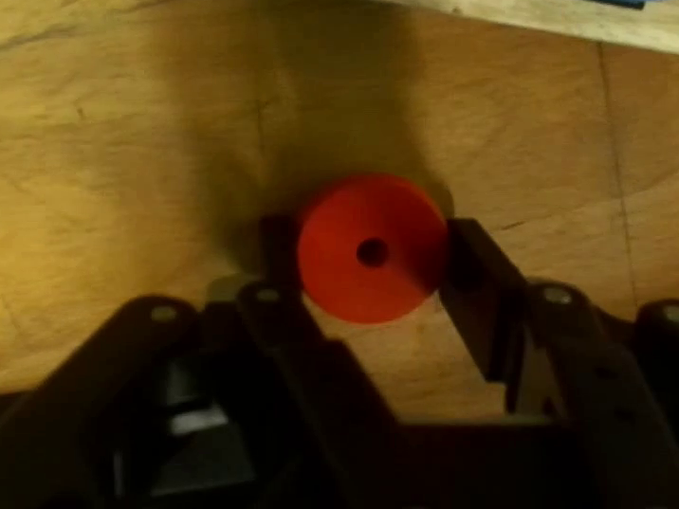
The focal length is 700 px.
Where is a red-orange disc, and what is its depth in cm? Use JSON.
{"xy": [371, 240], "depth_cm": 16.4}
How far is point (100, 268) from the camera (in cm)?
17.1
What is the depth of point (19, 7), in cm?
15.5
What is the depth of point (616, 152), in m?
0.170
